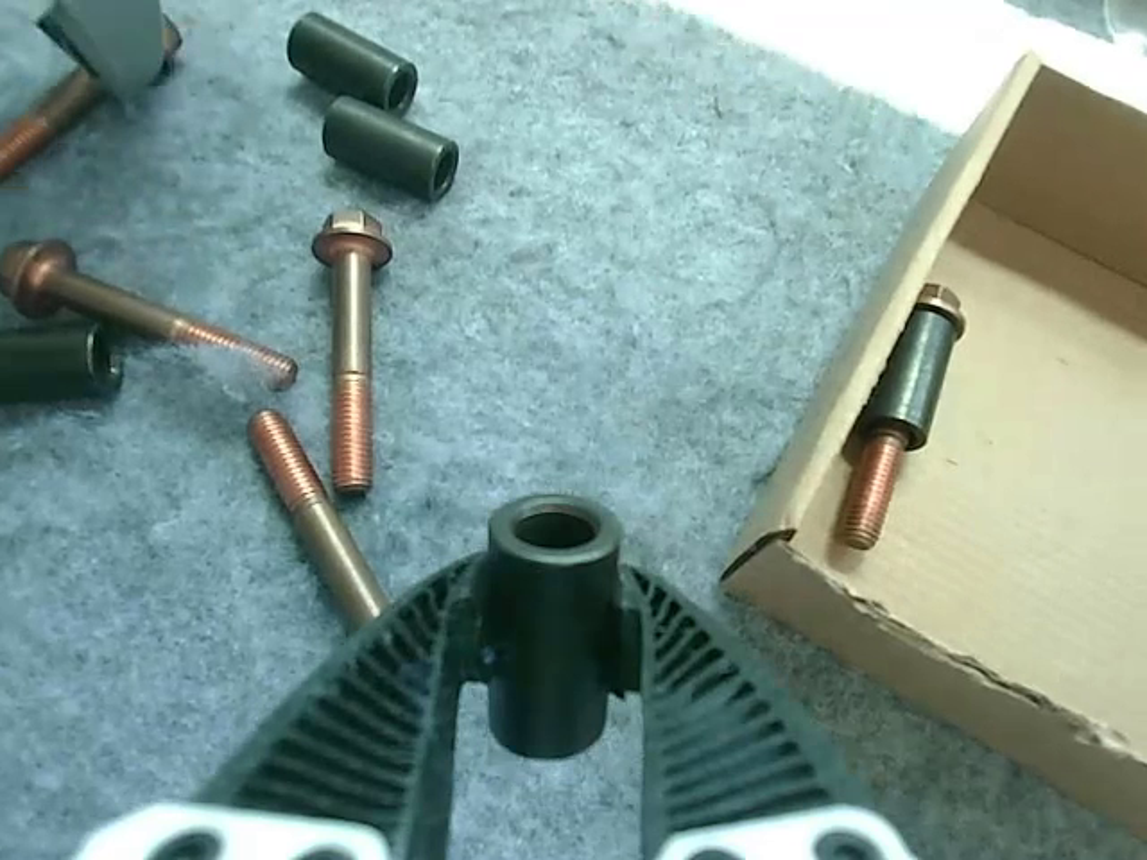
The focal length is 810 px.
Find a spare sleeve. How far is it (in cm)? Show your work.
Position in the image: (389, 147)
Opposite edges: (323, 122), (454, 175)
Size in pixels = sqrt((454 - 323)^2 + (175 - 122)^2) = 141 px
Physical size: about 3.8 cm
Depth = focal length * physical size / size in pixels = 810 * 3.8 / 141 = 21.8 cm
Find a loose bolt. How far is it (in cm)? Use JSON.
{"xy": [353, 350], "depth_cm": 20.4}
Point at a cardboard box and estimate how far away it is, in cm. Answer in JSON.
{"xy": [1022, 558], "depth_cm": 20.9}
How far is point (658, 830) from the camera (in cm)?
7.8
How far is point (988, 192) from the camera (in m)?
0.247
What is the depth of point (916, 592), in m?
0.202
